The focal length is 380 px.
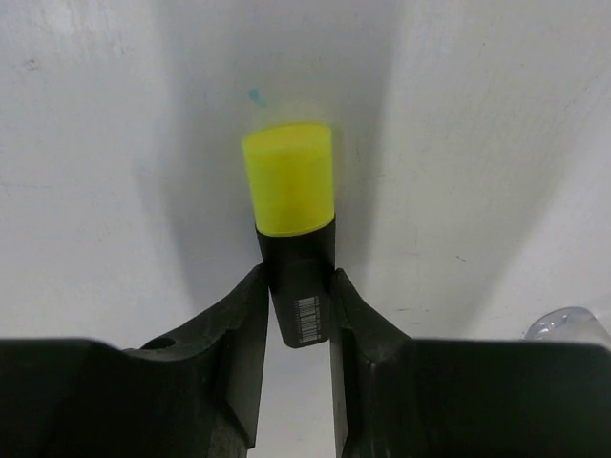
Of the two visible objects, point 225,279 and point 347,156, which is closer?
point 347,156

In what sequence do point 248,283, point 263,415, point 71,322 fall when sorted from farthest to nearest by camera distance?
point 263,415, point 71,322, point 248,283

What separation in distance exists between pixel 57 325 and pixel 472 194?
0.19m

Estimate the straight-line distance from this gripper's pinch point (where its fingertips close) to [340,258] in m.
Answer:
0.02

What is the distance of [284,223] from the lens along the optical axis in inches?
4.60

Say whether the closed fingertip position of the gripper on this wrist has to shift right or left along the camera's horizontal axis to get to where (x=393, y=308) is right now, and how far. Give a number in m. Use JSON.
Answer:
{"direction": "right", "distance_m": 0.043}

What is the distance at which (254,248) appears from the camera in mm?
146

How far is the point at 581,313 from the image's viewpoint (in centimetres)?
18.4

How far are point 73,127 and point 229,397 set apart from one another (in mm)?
91

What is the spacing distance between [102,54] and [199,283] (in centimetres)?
9.2

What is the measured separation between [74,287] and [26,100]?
0.08 metres

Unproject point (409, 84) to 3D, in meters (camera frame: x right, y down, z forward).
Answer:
(0.027, -0.041, 0.108)

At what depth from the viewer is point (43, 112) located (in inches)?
4.21

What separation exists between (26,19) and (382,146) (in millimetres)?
101

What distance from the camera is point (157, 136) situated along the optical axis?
114 mm

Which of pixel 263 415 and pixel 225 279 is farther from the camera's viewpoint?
pixel 263 415

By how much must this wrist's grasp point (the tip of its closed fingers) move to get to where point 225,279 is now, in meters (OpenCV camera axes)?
(-0.031, 0.003, 0.008)

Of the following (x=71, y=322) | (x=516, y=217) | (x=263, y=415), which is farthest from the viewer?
(x=263, y=415)

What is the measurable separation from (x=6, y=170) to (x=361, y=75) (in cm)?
11.5

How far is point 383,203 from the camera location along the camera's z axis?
0.14 meters

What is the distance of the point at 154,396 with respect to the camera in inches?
1.93

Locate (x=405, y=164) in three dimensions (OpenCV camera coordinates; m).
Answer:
(0.030, -0.021, 0.125)

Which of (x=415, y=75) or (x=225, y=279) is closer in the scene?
(x=415, y=75)

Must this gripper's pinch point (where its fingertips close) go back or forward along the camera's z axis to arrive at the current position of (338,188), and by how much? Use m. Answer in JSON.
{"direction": "back", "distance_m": 0.019}

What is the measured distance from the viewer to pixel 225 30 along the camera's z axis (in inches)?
3.77

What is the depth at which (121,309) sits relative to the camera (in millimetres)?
167

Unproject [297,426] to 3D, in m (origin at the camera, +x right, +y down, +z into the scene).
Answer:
(-0.011, 0.138, 0.258)
